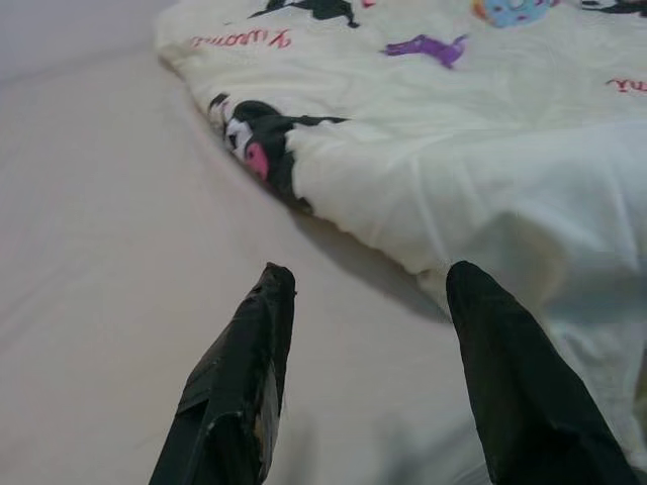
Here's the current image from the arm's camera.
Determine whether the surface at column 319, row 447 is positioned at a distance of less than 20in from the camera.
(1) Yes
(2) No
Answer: 1
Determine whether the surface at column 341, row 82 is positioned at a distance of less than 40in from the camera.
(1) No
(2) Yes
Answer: 2
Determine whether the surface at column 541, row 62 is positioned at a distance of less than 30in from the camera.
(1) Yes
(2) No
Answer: 1
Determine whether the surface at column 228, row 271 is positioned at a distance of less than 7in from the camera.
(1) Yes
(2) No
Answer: 2
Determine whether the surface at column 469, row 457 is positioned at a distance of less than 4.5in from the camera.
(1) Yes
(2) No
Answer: 2
